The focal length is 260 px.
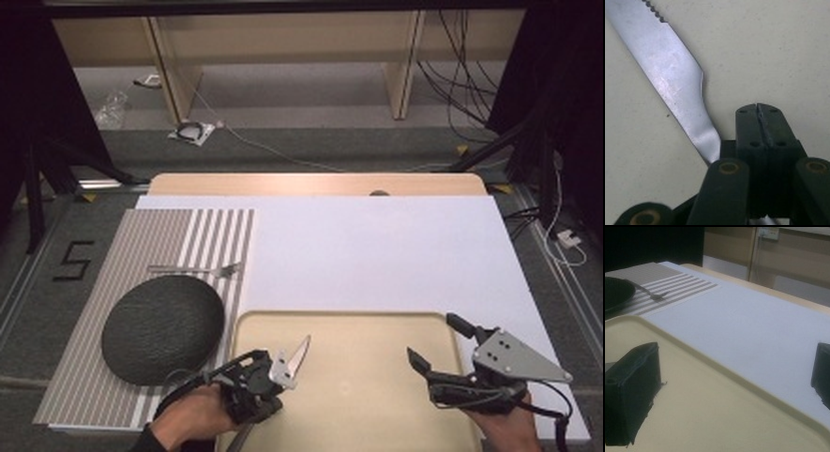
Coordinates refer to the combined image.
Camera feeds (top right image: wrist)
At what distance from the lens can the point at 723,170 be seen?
7.0 centimetres

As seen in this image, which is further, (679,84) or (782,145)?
(679,84)

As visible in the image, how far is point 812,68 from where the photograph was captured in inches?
4.45

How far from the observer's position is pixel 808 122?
0.112 metres

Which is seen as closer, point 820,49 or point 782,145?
point 782,145

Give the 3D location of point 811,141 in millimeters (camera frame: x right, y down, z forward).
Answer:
(41, 13, 112)

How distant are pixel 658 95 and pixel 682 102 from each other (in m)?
0.012

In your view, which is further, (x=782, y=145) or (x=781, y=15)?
(x=781, y=15)

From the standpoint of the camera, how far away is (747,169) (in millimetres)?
69

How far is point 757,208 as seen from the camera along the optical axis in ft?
0.258

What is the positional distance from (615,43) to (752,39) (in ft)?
0.203

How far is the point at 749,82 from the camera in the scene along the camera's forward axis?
0.376ft

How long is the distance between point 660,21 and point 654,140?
53mm

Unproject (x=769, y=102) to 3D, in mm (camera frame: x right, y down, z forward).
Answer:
(23, -5, 114)

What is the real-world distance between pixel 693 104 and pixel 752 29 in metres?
0.043

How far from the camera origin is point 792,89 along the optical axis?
113mm

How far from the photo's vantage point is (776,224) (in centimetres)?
9.1
